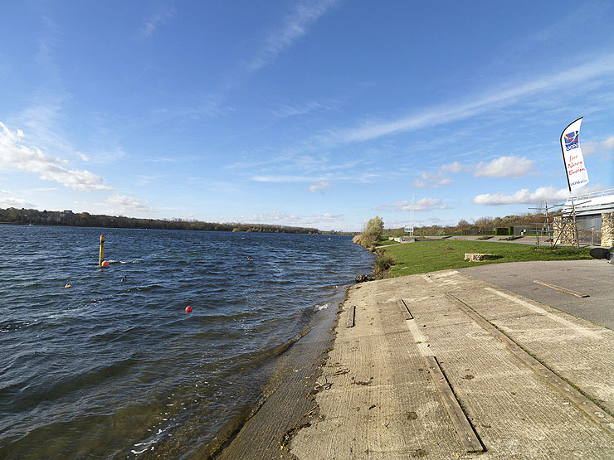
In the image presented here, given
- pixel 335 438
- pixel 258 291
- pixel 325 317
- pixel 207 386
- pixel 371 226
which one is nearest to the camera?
pixel 335 438

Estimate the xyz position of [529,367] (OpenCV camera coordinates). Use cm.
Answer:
(389, 240, 520)

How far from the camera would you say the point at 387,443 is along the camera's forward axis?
4137mm

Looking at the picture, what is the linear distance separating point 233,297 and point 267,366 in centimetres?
913

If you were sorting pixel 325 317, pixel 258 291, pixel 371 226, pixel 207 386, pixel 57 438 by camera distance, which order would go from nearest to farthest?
pixel 57 438 < pixel 207 386 < pixel 325 317 < pixel 258 291 < pixel 371 226

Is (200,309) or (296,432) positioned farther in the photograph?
(200,309)

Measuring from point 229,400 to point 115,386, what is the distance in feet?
9.88

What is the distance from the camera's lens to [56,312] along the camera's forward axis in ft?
43.3

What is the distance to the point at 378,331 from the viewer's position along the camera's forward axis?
9047 mm

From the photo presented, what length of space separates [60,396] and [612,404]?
33.7ft

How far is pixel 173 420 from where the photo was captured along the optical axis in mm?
5949

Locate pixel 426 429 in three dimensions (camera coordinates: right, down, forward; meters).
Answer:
(1.69, 2.84, 4.23)

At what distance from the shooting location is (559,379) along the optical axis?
468 centimetres

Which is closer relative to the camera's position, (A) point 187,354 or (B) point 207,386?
(B) point 207,386

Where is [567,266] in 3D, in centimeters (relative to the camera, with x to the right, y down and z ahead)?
(1170, 164, 1338)

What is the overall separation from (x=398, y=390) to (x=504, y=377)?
179 centimetres

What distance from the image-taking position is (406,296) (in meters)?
12.6

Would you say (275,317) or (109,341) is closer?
(109,341)

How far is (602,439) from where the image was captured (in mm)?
3477

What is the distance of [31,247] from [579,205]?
6497 cm

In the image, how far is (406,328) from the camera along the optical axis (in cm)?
864

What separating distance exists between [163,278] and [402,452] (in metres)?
23.0

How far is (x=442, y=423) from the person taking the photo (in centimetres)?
427
